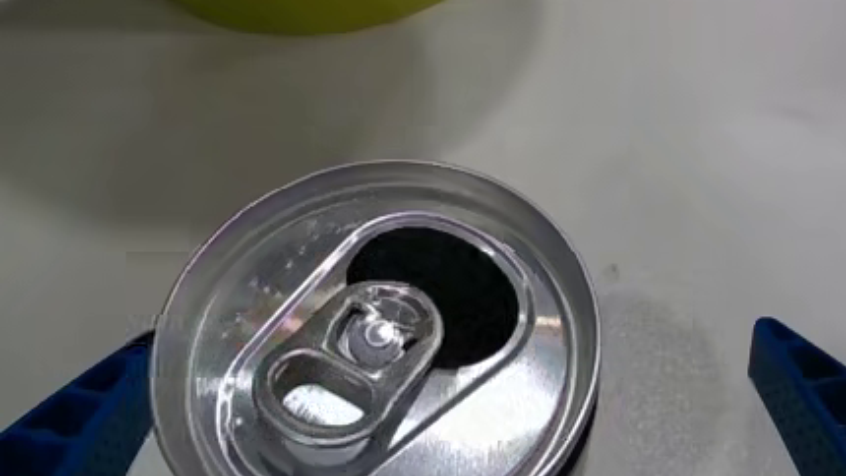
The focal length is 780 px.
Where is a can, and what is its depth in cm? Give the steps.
Location: (404, 412)
Edge pixels: (153, 400), (580, 472)
Size in pixels = √((580 - 153)² + (472 - 400)²) = 433 px
True size ≈ 4.7 cm
Depth = focal length × true size / size in pixels = 780 × 4.7 / 433 = 8.5 cm
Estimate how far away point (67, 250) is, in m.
0.23
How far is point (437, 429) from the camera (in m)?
0.08
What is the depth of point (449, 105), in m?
0.27
